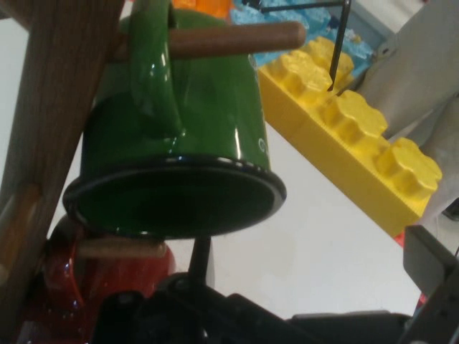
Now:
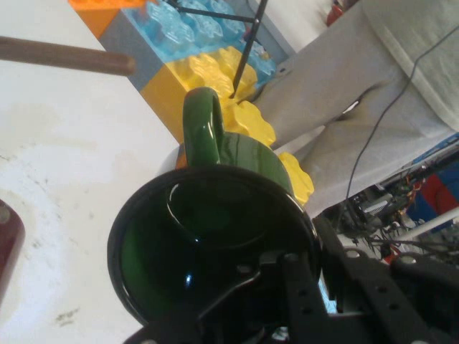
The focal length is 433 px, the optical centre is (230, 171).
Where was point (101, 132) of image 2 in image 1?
hidden
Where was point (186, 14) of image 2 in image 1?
[269, 14]
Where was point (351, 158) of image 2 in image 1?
out of view
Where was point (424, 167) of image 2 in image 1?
out of view
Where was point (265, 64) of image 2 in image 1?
[359, 48]
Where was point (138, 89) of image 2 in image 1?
hidden
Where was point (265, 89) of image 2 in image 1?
[367, 75]
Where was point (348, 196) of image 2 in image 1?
out of view
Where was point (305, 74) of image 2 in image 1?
[415, 49]
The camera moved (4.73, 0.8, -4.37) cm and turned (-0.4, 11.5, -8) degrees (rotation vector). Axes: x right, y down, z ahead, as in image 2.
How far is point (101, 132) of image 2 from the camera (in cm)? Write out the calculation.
In image 1: hidden, so can't triangulate
Depth ≈ 57.7 cm
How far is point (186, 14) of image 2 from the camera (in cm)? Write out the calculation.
In image 1: (269, 14)
Lens distortion: small
Corrected for the turn = (269, 14) rotated by (0.4, -11.5, 8) degrees = (204, 12)
Shift in x = 204 - 186 = 18 px
Pixels from centre = 204 - 230 = -26 px
Depth = (focal length * move right - pixels from centre * move ahead) / shift = (433 * 4.73 - (-26) * (-4.37)) / 18 = (2048.09 - 113.62) / 18 = 1934.47 / 18 = 107.5 cm
